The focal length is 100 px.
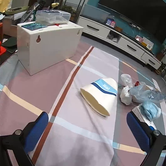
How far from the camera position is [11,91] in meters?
0.18

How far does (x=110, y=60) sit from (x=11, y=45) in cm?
44.0

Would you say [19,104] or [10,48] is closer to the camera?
[19,104]

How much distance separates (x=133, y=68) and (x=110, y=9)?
1.67 meters

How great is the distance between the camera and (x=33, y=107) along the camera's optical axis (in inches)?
7.20

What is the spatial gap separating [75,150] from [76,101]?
0.12 m

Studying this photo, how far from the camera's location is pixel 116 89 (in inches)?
9.78

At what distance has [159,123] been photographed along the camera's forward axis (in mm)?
275

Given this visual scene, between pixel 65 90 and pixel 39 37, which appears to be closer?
pixel 39 37

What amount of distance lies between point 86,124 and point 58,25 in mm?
254

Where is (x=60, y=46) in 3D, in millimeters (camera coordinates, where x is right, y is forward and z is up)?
(-65, 252, 104)

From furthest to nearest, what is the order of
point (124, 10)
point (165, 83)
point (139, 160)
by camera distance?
point (165, 83), point (124, 10), point (139, 160)

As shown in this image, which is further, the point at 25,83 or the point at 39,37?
the point at 25,83

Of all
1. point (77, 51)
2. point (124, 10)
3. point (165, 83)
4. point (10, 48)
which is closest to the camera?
point (10, 48)

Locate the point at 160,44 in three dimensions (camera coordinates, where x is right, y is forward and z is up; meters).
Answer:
(1.868, 1.616, 0.944)

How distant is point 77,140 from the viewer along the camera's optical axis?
16.8cm

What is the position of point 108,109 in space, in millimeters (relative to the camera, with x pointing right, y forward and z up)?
(56, 207, -59)

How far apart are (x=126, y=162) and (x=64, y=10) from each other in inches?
82.22

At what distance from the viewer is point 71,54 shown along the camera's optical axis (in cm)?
33.4

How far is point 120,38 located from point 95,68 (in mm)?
1608

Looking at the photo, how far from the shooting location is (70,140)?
0.539 ft

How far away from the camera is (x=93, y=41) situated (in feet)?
5.60

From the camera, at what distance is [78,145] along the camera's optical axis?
0.16 m
